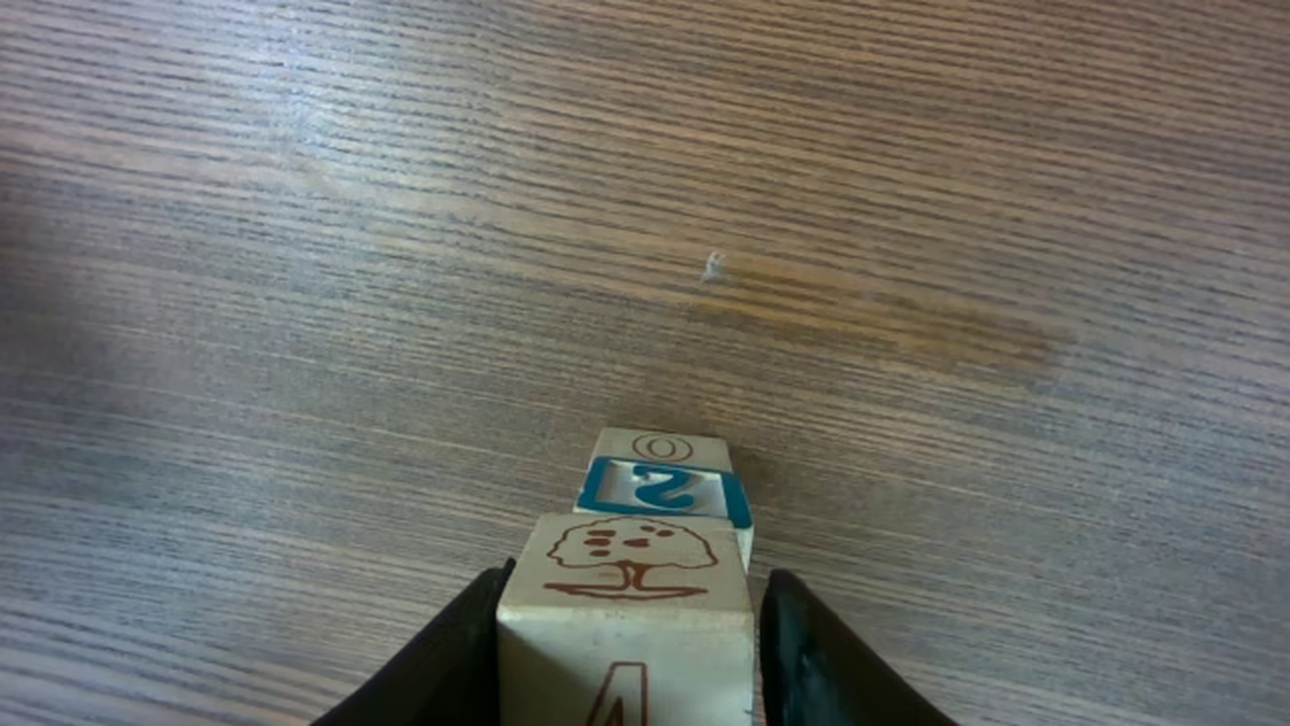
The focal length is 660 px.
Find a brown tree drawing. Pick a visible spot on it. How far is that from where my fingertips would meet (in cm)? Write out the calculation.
Where the fingertips would meet: pixel (637, 601), depth ≈ 9.5 cm
Brown tree drawing: pixel (637, 545), depth ≈ 9.3 cm
Ahead = object depth - fingertip depth = 9.3 - 9.5 = -0.2 cm
Right of the fingertips ≈ 0.0 cm
Down from the fingertips ≈ -0.9 cm
Straight-line distance = sqrt(ahead^2 + right^2 + down^2) = sqrt((-0.2)^2 + 0.0^2 + (-0.9)^2) = 0.9 cm
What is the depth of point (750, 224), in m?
0.15
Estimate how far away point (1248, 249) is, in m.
0.15
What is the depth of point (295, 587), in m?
0.18
